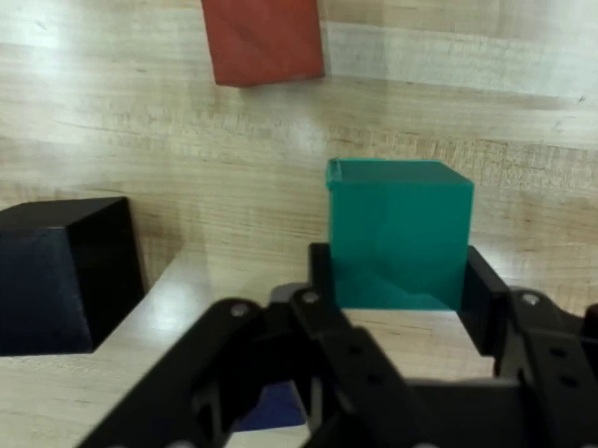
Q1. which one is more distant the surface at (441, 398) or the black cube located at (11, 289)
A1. the black cube located at (11, 289)

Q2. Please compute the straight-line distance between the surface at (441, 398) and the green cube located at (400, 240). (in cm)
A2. 6.8 cm

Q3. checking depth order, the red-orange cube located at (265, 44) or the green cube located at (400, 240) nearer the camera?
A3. the green cube

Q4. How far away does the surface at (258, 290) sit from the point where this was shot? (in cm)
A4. 28.7 cm

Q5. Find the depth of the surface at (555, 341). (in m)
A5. 0.098 m

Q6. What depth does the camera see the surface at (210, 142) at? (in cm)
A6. 26.5 cm

